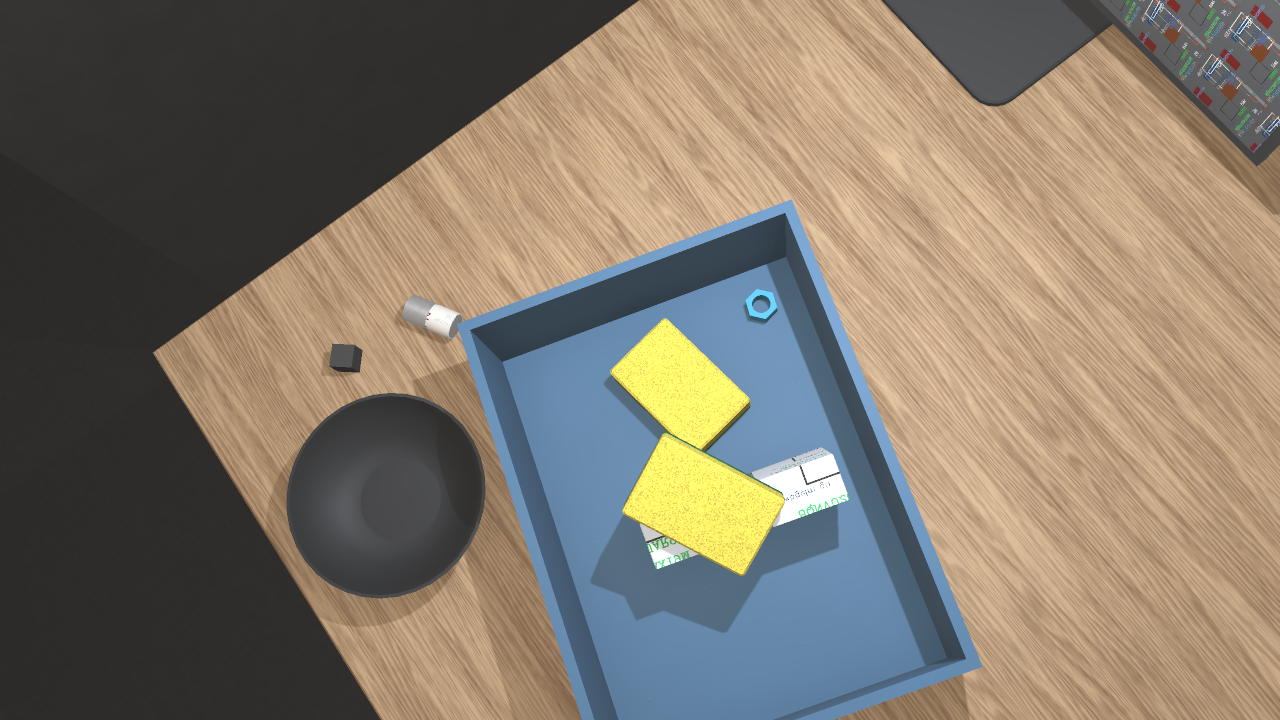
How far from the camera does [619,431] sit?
109.9cm

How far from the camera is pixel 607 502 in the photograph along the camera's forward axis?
3.561 feet

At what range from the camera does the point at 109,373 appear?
86.99 inches

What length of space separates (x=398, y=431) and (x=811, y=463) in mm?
387

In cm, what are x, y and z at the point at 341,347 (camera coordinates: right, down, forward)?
(-28.0, -1.2, 113.1)

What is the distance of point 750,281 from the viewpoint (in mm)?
1117

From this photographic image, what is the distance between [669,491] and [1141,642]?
41.8 centimetres

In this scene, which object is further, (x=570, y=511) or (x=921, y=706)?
(x=570, y=511)

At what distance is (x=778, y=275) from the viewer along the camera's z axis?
1115 millimetres

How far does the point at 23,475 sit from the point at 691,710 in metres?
1.635

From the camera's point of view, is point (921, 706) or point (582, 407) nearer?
point (921, 706)

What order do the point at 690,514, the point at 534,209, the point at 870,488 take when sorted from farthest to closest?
the point at 534,209
the point at 870,488
the point at 690,514

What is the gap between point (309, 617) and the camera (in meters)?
2.058

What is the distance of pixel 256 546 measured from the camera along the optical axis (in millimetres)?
2099

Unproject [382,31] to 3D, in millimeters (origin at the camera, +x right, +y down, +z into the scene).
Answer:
(-303, -387, 1421)

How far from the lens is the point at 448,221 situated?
1.171 m

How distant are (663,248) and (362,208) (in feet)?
1.133
